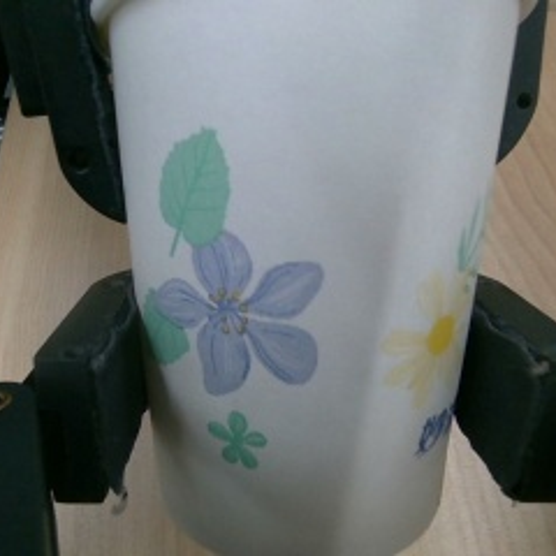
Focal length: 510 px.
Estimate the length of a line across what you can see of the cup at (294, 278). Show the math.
Real size ≈ 5.1 cm
Edges: (135, 278), (476, 278)
Apparent size = 476 − 135 = 341 px
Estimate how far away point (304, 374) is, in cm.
6.9
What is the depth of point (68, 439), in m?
0.069
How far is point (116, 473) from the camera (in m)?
0.075
